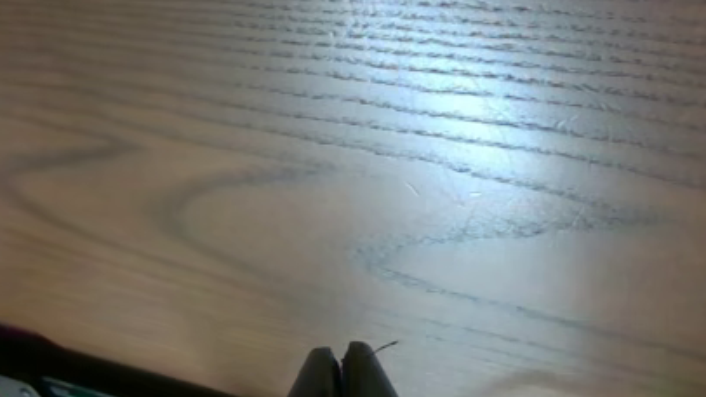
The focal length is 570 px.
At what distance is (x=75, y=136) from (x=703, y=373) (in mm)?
271

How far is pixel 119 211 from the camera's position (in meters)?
0.26

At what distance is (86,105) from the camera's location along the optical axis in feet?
0.72

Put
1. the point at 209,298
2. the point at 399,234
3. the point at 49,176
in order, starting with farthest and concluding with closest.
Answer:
the point at 209,298
the point at 49,176
the point at 399,234

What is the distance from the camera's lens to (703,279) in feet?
0.63

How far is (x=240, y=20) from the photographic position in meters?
0.17

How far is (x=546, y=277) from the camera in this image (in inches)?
8.33

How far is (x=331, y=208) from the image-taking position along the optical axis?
219 mm

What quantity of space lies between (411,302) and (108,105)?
0.15 metres

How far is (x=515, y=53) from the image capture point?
15.7 centimetres

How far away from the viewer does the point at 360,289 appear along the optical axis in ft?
0.82

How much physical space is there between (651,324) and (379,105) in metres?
0.13

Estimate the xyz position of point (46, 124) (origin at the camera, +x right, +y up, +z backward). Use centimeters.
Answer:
(-13.2, 3.2, -23.7)

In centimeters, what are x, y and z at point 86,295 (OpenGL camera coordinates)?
(-15.9, -5.7, -33.1)

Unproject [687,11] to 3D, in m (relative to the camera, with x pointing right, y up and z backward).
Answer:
(0.081, 0.046, -0.137)

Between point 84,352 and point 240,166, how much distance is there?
0.25 meters

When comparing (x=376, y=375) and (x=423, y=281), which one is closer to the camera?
(x=376, y=375)

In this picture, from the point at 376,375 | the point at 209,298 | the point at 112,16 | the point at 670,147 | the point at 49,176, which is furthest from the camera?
the point at 209,298

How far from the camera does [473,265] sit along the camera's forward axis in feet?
0.72

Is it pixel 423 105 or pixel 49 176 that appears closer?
pixel 423 105

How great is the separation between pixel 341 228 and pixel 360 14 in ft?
0.30

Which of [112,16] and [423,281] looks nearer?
[112,16]

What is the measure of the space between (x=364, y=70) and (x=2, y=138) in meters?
0.18
